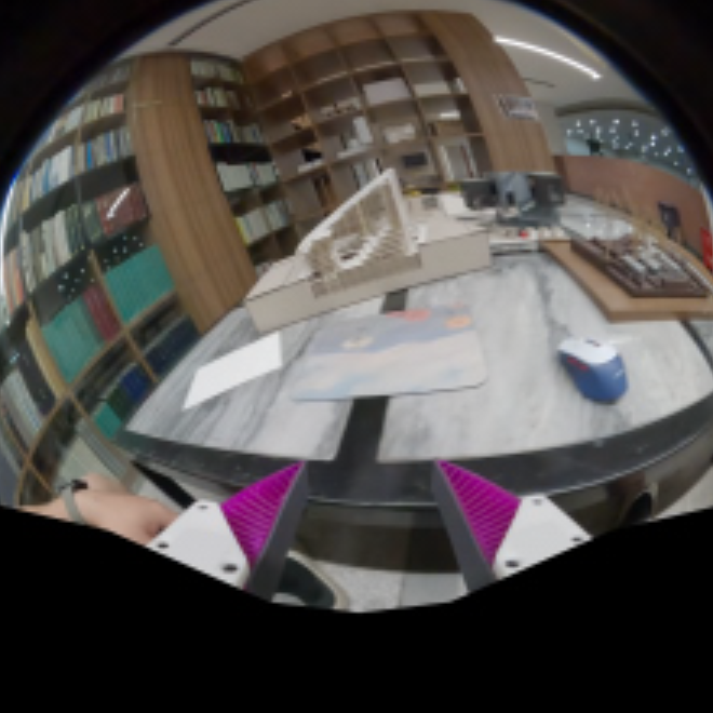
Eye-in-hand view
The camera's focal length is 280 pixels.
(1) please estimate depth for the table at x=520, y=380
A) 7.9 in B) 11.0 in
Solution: B)
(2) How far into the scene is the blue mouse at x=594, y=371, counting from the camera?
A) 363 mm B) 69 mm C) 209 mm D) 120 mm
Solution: C)
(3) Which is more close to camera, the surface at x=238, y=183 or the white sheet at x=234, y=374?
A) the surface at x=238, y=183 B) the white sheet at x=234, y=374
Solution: B)
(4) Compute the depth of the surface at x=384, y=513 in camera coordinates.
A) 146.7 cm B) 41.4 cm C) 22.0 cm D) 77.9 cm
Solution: C)
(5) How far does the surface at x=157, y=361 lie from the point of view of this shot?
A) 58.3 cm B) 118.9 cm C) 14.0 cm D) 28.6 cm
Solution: B)
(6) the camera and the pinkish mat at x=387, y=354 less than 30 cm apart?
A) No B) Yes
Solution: A)
